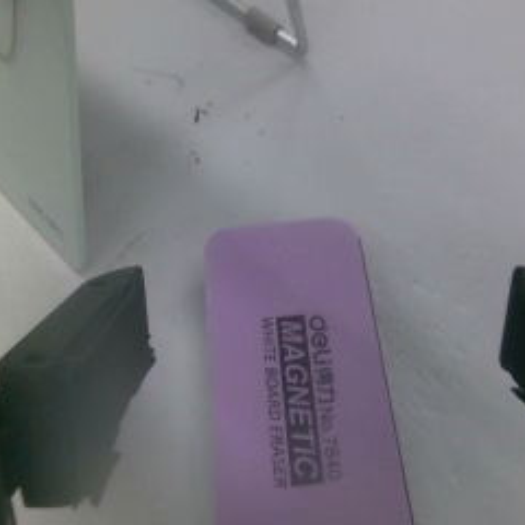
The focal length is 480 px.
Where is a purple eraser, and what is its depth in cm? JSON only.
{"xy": [307, 442], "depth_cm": 12.7}
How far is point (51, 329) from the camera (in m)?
0.075
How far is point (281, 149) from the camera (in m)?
0.203
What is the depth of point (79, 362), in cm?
7.0
